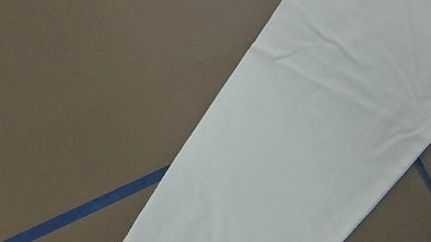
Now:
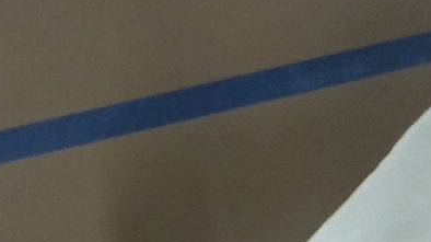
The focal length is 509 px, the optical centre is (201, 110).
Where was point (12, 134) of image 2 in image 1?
out of view
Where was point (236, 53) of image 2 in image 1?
[69, 201]
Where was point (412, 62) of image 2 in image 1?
[137, 190]
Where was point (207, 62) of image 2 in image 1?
[59, 207]
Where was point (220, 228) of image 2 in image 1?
out of view
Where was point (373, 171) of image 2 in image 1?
[129, 234]
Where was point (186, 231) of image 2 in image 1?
out of view
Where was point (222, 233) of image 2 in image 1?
out of view
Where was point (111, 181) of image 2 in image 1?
out of view
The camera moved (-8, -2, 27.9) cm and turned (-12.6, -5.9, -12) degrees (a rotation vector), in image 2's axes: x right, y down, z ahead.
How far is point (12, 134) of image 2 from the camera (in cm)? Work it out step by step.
In image 1: out of view, so can't triangulate
Depth by eye ~ 15.5 cm
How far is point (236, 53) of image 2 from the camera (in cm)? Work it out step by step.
In image 1: (69, 201)
Lens distortion: small
With the camera's turn undone = (69, 201) rotated by (12.6, 5.9, 12) degrees = (121, 65)
Parallax in x = 121 - 236 = -115 px
Pixels from centre = 121 - 201 = -80 px
Depth = (focal length * move right - pixels from centre * move ahead) / parallax = (509 * (-8) - (-80) * 27.9) / (-115) = (-4072 - (-2232)) / (-115) = -1840 / (-115) = 16.0 cm
